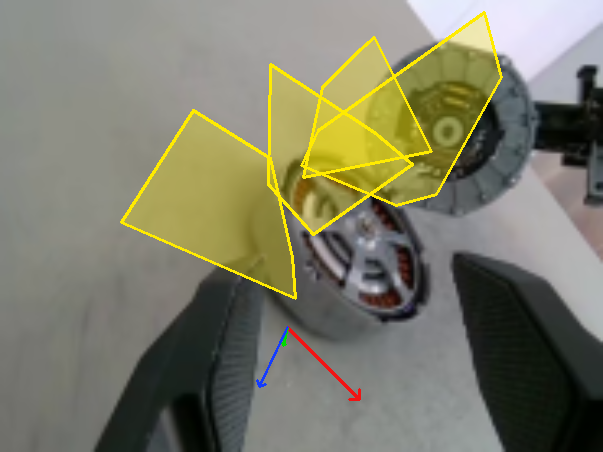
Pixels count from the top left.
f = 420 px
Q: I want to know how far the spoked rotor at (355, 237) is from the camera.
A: Approx. 20.2 centimeters.
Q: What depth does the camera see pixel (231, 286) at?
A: Approx. 7.7 centimeters.
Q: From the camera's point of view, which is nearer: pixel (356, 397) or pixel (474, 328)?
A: Pixel (474, 328).
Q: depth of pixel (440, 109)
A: Approx. 21.4 centimeters.
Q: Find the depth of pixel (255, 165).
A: Approx. 22.3 centimeters.
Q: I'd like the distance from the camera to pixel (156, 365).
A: Approx. 6.4 centimeters.
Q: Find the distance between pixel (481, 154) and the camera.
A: Approx. 21.4 centimeters.
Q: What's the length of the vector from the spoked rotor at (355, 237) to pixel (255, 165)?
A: Approx. 6.7 centimeters.
